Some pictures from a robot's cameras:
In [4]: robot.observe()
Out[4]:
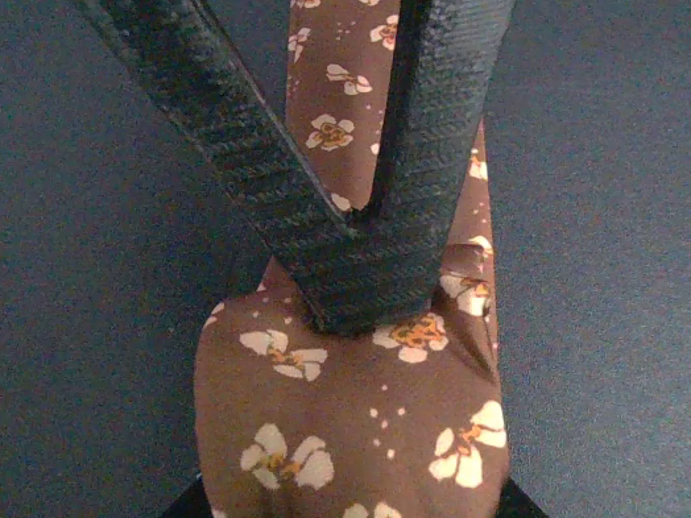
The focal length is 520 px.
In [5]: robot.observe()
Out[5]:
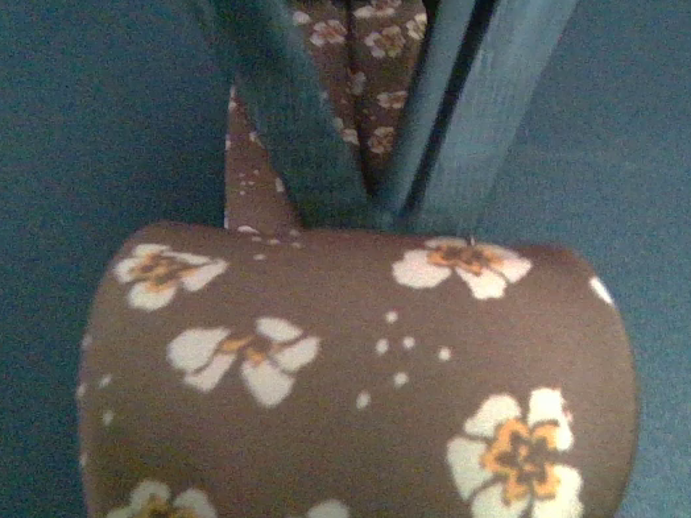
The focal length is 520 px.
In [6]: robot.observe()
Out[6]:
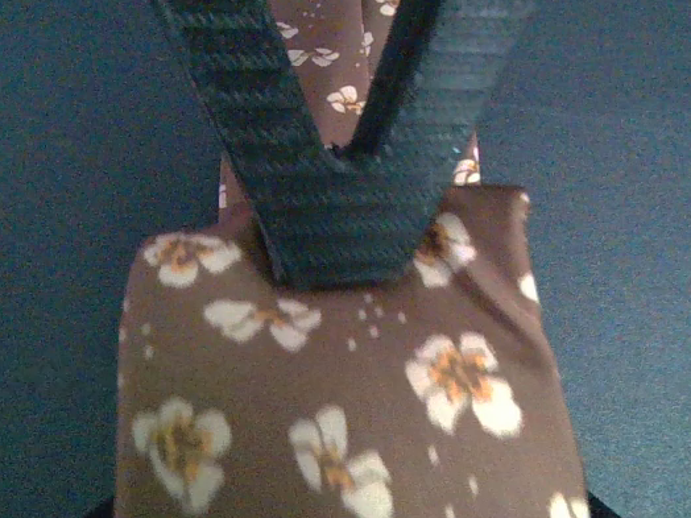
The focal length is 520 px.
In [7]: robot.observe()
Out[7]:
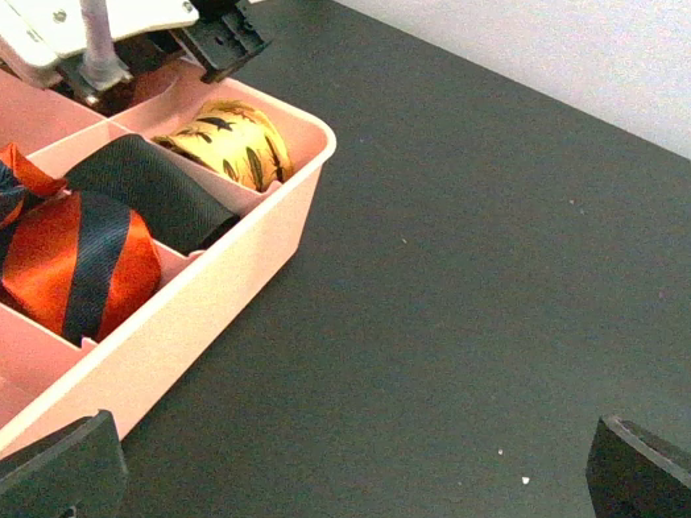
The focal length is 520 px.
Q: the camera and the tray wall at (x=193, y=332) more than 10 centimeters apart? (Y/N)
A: Y
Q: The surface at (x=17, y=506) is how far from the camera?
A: 6.8 centimeters
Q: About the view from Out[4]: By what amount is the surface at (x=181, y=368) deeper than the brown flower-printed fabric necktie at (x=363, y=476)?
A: 5.8 centimeters
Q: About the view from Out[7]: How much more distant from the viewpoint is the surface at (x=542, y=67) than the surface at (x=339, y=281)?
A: 33.8 centimeters
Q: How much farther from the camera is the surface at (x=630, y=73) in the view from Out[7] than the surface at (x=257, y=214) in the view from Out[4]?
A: 55.2 centimeters
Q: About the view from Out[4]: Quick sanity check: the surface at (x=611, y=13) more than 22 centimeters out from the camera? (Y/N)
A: N
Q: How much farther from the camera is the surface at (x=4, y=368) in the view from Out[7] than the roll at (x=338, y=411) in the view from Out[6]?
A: 16.1 centimeters
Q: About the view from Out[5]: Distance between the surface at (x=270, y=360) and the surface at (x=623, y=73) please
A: 14.3 centimeters
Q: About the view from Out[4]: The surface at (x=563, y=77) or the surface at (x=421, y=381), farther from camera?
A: The surface at (x=563, y=77)
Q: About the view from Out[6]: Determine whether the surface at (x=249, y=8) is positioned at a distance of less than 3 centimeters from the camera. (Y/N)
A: N
